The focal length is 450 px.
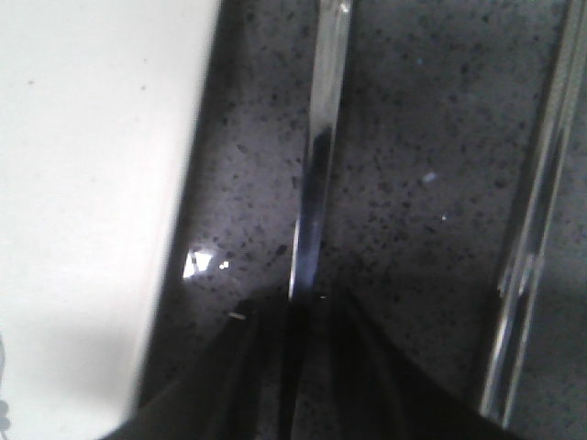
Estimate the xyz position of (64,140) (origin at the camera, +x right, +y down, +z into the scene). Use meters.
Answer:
(-0.059, -0.018, 0.118)

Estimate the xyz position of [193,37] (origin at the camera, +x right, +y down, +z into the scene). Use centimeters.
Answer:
(-2.5, -4.4, 11.7)

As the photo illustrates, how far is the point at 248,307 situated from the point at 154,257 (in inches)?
1.14

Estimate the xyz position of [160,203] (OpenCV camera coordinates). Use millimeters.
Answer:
(-34, -1, 119)

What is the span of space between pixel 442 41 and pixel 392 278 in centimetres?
6.6

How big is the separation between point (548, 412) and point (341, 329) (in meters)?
0.078

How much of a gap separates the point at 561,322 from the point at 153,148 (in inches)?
4.85

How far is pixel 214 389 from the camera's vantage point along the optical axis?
7.5 cm

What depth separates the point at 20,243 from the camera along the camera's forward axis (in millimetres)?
120

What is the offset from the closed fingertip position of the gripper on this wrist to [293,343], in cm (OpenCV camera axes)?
(-0.2, 0.5, 0.8)

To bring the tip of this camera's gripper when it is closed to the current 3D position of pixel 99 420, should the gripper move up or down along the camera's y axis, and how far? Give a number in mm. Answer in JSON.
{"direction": "down", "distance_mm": 25}

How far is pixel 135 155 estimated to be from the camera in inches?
4.69

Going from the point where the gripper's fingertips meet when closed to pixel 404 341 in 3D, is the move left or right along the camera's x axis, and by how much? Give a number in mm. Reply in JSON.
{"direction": "right", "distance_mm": 29}

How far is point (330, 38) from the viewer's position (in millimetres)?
120

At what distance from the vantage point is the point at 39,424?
4.86 inches

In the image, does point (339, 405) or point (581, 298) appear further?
point (581, 298)

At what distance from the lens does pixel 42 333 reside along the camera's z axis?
12.2 cm

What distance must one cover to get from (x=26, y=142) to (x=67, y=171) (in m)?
0.013

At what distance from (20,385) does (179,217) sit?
0.062 m

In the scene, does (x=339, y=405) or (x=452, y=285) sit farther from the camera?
(x=452, y=285)

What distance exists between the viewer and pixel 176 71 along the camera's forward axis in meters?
0.118

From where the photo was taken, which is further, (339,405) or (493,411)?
(493,411)

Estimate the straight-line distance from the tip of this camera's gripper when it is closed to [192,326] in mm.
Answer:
31

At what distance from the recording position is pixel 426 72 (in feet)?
0.403

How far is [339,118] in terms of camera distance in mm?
123
